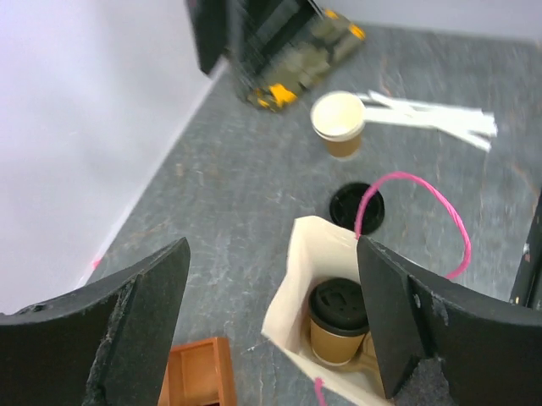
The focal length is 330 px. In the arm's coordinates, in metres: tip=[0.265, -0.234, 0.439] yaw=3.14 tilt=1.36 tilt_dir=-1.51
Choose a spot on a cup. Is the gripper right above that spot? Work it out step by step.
Cup: pixel (339, 321)
Going straight down, the gripper lands at: (343, 325)
Error right in the image ≈ -0.005 m
Error up in the image ≈ 0.005 m
Image right, in the arm's axes = (cos(yaw), sin(yaw)) = (cos(3.14), sin(3.14)) = (-1.000, 0.002)
Image up, in the arm's axes = (-sin(yaw), cos(yaw)) = (-0.002, -1.000)
Move = error right × image right + error up × image up = -0.005 × (-1.000, 0.002) + 0.005 × (-0.002, -1.000) = (0.005, -0.005) m
New position = tip + move = (0.265, -0.234) + (0.005, -0.005) = (0.270, -0.239) m
Length of the move = √(0.005² + (-0.005)²) = 0.007 m
Lined up (within 0.02 m)? 0.007 < 0.02, so yes
